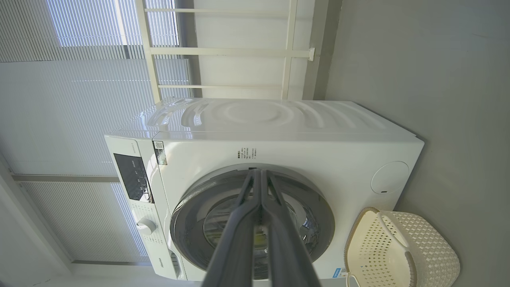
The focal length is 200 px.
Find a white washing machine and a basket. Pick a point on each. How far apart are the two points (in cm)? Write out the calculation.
White washing machine: pixel (340, 154), depth: about 46.0 cm
Basket: pixel (381, 264), depth: about 58.6 cm
Offset across the image: about 39.7 cm
Depth offset = 58.6 - 46.0 = 12.6 cm
Straight-line distance = sqrt(offset across the image^2 + depth offset^2) = sqrt(39.7^2 + 12.6^2) = 41.7 cm
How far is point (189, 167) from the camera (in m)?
0.476
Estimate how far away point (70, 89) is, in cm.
114.0
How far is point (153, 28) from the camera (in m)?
1.012
